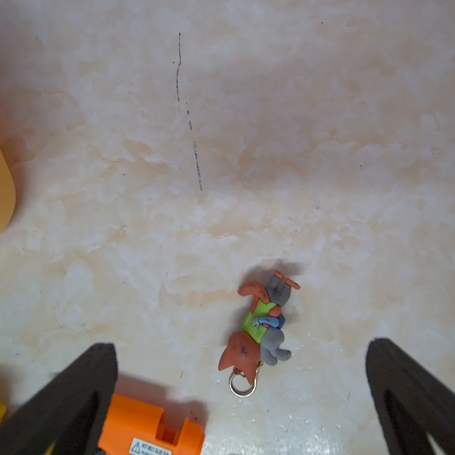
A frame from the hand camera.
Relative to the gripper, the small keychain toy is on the right.
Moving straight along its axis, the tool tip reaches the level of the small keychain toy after 3.0 inches.
